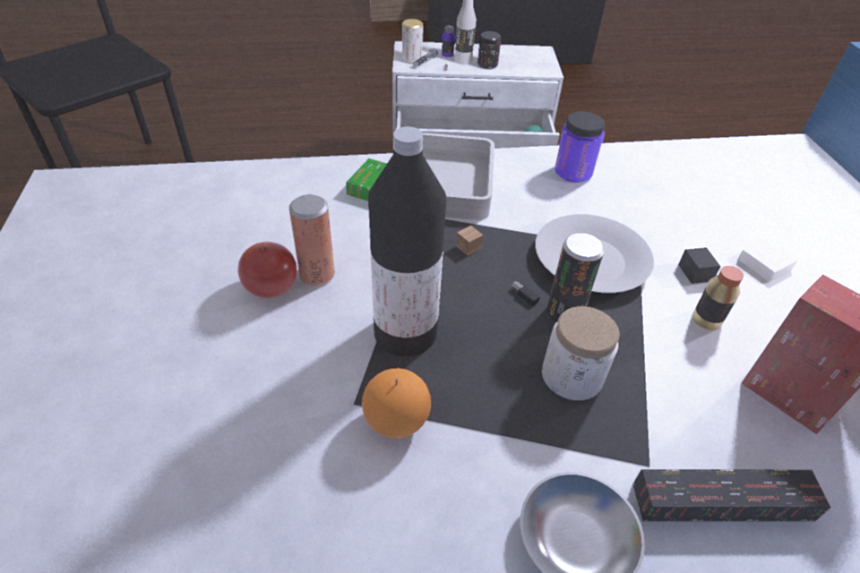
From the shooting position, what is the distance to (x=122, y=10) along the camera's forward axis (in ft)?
11.634

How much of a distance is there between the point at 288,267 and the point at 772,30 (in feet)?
13.084

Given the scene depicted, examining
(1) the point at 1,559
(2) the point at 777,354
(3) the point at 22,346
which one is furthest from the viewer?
(3) the point at 22,346

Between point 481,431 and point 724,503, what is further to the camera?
point 481,431

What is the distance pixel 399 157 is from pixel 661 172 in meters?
0.710

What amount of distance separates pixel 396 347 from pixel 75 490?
15.63 inches

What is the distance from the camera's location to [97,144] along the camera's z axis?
2.538 metres

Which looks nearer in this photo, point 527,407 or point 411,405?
point 411,405

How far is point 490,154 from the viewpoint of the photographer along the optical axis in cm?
108.6

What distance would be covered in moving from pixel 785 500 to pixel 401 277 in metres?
0.482

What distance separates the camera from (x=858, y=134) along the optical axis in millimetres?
1137

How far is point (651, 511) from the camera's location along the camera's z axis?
2.100 ft

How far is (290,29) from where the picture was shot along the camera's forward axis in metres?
3.438

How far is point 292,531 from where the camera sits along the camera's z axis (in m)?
0.637

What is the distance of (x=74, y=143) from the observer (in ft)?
8.323

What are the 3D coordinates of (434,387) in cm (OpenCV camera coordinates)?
(0.5, 13.0, 77.2)

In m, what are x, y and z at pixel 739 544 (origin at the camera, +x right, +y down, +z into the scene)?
(0.332, 0.278, 0.645)
